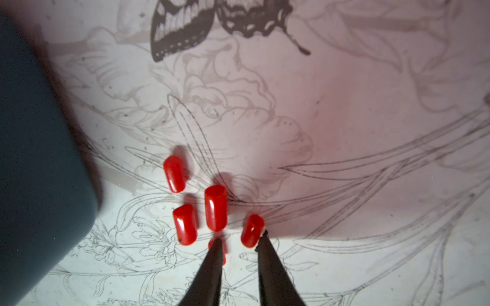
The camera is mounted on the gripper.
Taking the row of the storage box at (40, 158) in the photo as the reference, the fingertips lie below it.
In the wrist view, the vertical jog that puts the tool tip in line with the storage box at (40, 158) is 4.9 centimetres up.
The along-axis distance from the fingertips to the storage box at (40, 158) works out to 0.6 centimetres.
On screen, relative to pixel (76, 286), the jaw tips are higher.
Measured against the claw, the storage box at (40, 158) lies left.
